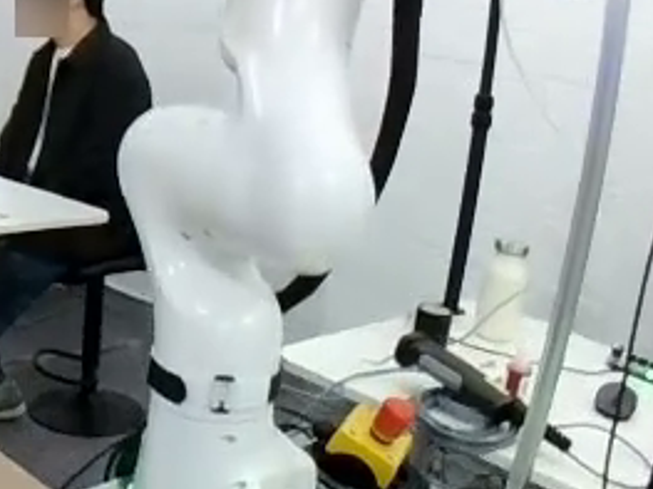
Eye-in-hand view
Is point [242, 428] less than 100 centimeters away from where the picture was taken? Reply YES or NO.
YES

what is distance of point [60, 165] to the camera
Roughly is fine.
Close to 241 centimeters.

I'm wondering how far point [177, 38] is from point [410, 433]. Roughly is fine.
Close to 277 centimeters.

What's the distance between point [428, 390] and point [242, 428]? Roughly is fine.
They're about 41 centimeters apart.

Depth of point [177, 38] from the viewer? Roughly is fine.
349 centimeters or so.

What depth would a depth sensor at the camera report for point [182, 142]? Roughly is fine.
Its depth is about 71 centimeters.

